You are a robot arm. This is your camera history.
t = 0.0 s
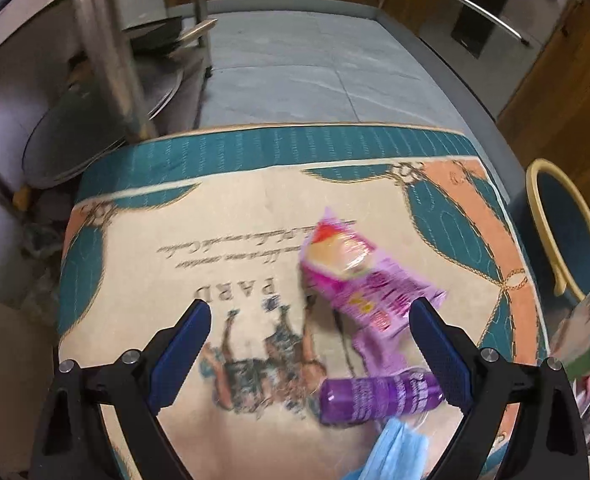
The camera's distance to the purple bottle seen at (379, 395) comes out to 13.9 cm.
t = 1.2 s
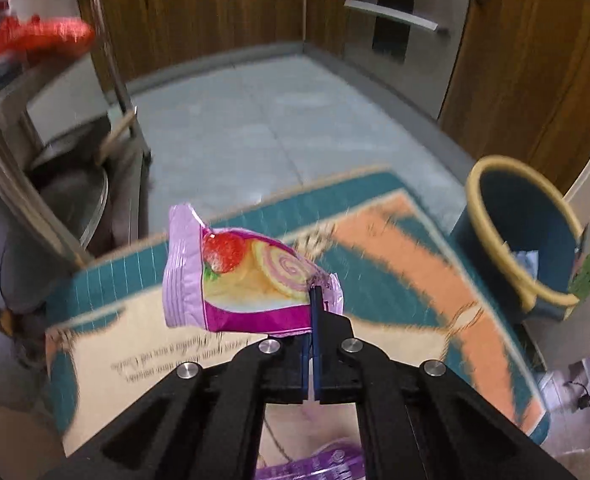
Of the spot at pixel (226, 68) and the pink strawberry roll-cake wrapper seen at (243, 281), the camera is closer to the pink strawberry roll-cake wrapper seen at (243, 281).
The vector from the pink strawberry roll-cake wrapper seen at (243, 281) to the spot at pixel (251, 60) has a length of 155.8 cm.
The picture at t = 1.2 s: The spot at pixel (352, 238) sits 26.7 cm from the camera.
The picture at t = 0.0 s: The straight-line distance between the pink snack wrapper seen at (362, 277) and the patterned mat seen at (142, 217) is 19.2 cm.
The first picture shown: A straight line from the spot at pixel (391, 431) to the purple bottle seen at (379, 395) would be 3.9 cm long.
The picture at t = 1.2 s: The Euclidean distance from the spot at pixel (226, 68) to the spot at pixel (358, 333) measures 148.9 cm.
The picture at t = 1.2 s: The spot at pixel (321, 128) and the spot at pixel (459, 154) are 44.0 cm apart.
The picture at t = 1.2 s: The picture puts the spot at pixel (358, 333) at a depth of 21.4 cm.
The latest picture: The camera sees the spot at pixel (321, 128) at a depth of 78.9 cm.
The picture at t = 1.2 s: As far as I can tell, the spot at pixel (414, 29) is 52.2 cm from the camera.
